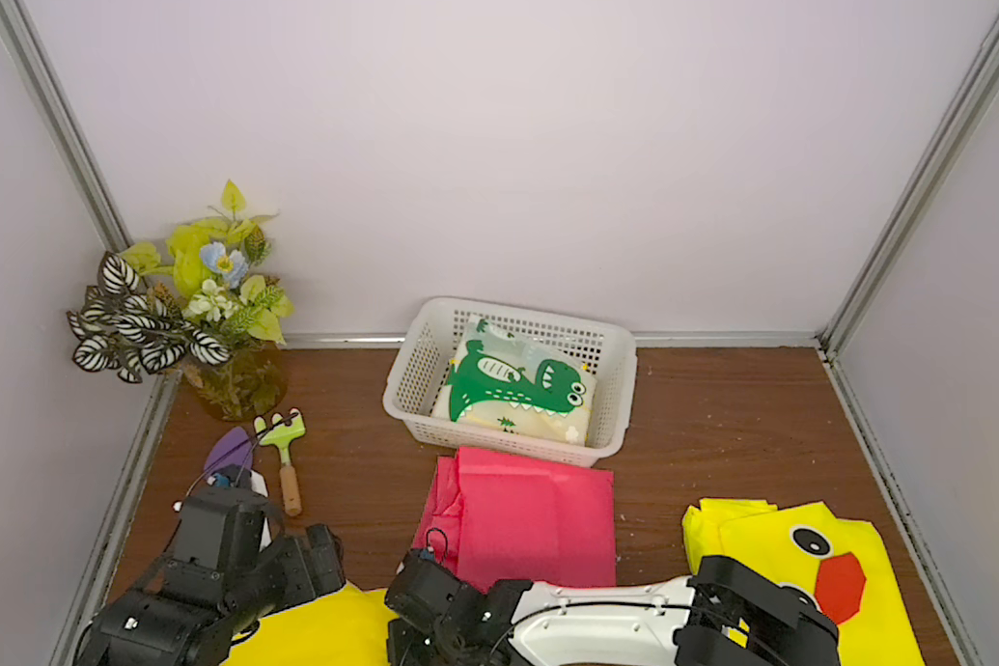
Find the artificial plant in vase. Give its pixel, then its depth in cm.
(205, 302), 96.7 cm
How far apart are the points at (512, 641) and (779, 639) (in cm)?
22.1
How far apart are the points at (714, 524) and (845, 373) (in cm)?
49.0
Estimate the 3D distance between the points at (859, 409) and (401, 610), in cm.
91.9
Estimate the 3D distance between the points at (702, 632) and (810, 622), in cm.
9.2
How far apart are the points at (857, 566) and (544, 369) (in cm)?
51.6
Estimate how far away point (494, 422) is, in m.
1.047
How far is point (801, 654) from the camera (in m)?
0.506
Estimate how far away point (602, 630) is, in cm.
55.8
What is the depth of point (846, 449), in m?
1.106
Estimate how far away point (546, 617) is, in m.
0.607
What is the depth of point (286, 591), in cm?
66.2
